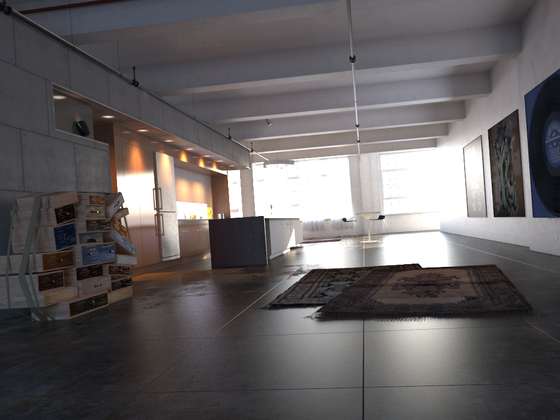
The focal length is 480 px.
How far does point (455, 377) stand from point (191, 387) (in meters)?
1.28

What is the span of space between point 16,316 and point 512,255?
7.09m

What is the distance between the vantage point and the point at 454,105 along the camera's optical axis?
1418cm

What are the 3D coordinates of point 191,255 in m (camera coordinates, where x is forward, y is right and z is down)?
(11.70, -2.64, 0.83)

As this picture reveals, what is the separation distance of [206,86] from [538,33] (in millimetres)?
5739

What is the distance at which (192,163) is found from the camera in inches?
481

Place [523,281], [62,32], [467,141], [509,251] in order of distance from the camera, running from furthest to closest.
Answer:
[467,141]
[509,251]
[62,32]
[523,281]

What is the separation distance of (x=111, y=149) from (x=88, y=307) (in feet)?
13.6

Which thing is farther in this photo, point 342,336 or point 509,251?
point 509,251

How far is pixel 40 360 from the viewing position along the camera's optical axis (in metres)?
3.16

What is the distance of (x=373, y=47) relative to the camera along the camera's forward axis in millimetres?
8747

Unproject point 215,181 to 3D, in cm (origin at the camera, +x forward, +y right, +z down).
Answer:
(1541, -272, -123)

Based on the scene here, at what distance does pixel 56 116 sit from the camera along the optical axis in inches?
244

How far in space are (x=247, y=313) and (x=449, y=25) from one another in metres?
6.49

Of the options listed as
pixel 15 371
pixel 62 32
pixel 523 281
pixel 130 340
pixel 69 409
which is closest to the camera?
pixel 69 409

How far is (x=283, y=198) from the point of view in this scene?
23.4 meters

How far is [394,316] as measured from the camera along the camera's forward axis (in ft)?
12.3

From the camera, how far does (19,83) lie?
540cm

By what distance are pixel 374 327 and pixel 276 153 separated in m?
17.7

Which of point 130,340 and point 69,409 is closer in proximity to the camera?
point 69,409

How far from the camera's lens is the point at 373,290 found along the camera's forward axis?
496 centimetres

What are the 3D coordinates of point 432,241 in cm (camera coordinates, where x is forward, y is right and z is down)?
(1310, 358, 58)

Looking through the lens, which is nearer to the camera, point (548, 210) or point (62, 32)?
point (62, 32)
